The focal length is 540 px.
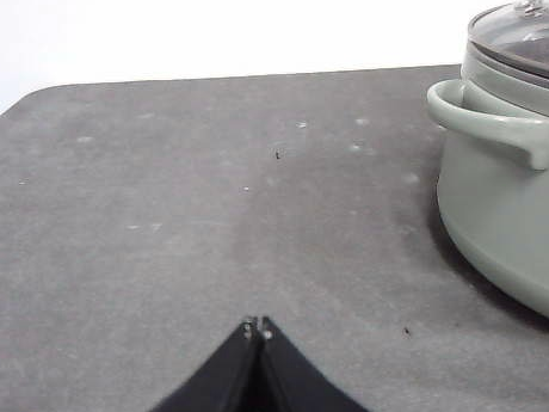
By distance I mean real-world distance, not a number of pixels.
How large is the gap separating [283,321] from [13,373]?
0.492 feet

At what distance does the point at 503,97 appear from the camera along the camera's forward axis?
0.271m

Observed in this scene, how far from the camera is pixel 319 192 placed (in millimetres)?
453

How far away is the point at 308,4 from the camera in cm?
74.0

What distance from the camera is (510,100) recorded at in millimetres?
266

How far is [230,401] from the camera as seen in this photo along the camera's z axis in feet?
0.289

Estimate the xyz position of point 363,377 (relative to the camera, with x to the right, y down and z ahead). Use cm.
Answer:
(4.5, 8.8, 27.6)

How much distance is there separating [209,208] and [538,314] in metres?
0.247

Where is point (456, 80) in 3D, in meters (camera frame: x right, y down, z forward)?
(0.098, -0.068, 0.301)

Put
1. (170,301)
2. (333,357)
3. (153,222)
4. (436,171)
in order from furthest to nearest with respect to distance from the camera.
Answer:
1. (436,171)
2. (153,222)
3. (170,301)
4. (333,357)

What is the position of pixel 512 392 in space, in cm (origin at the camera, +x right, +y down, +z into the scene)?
(11.5, 9.0, 26.4)

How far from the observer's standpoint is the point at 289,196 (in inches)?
17.70

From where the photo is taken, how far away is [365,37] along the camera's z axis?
0.763m

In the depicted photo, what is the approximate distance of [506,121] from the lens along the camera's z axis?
247mm

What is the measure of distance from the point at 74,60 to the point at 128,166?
0.331 metres

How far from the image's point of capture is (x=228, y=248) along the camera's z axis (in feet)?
1.261

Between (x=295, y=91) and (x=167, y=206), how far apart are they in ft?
1.030

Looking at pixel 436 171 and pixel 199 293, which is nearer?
pixel 199 293

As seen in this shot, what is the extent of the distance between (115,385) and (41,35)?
62.3 centimetres

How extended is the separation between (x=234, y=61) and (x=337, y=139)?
0.948 feet

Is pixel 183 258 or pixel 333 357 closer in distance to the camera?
pixel 333 357

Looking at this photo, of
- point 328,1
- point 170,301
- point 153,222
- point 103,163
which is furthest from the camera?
point 328,1

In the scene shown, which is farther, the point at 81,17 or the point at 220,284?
the point at 81,17
